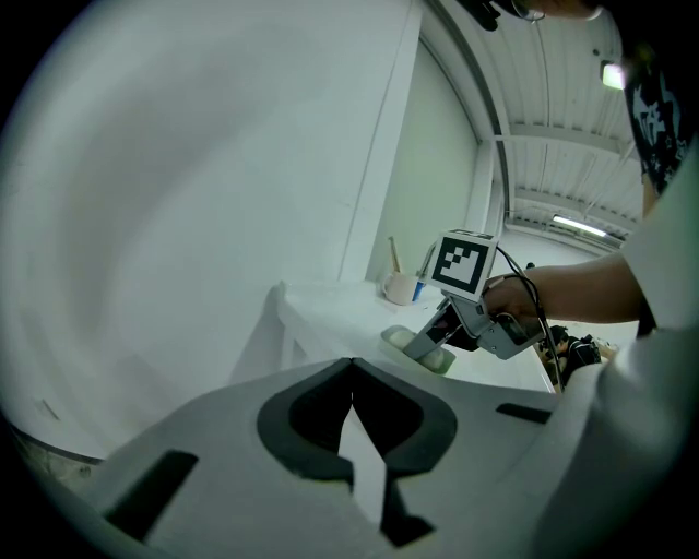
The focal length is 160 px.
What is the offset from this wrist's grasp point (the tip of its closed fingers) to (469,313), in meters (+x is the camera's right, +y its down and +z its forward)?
(0.123, -0.014, 0.046)

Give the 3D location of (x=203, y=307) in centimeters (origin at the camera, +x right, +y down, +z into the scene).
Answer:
(-26.6, 5.3, 24.0)

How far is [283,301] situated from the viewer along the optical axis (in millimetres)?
301

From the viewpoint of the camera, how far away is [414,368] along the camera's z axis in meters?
0.199

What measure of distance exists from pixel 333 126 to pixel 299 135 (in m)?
0.088

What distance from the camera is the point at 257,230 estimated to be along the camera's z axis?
26.9cm

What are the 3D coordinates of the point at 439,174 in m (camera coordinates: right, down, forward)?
(0.556, -0.648, 0.848)

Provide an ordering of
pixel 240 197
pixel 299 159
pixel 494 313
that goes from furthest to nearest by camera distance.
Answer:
pixel 299 159 > pixel 240 197 > pixel 494 313

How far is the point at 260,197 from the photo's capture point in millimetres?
254

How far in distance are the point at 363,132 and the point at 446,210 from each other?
37.52 inches

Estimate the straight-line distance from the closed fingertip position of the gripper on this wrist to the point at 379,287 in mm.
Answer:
387

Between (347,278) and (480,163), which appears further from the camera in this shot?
(480,163)

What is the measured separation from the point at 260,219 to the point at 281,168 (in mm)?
103

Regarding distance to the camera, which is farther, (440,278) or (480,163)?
(480,163)

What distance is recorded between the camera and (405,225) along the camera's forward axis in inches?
30.21

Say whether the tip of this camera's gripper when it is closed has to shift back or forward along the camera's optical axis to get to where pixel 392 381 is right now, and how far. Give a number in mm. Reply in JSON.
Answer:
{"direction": "back", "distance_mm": 35}

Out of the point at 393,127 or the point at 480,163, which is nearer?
the point at 393,127

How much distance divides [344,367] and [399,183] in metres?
0.776

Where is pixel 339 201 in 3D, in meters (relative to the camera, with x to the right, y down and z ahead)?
(-0.024, -0.175, 0.352)

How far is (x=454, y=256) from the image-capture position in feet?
0.531

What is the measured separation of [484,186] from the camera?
50.73 inches

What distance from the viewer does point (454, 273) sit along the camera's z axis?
0.529 feet

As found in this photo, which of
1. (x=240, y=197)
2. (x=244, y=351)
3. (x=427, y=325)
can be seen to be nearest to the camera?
(x=427, y=325)

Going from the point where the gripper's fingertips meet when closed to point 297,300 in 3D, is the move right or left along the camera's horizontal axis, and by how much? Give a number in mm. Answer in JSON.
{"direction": "left", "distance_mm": 107}

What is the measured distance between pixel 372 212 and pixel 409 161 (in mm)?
497

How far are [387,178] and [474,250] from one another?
372mm

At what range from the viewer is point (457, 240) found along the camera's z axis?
16.0 cm
